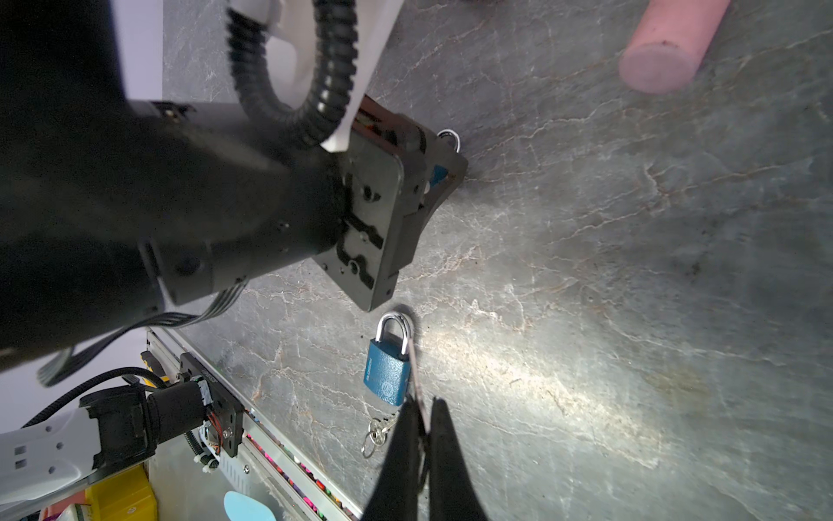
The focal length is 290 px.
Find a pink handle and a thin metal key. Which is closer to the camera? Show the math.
Pink handle: pixel (663, 50), depth ≈ 10.4 cm
Thin metal key: pixel (415, 370), depth ≈ 21.7 cm
Depths: 10.4 < 21.7
Answer: pink handle
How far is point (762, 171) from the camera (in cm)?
11.7
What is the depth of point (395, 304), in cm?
22.8
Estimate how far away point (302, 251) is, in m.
0.109
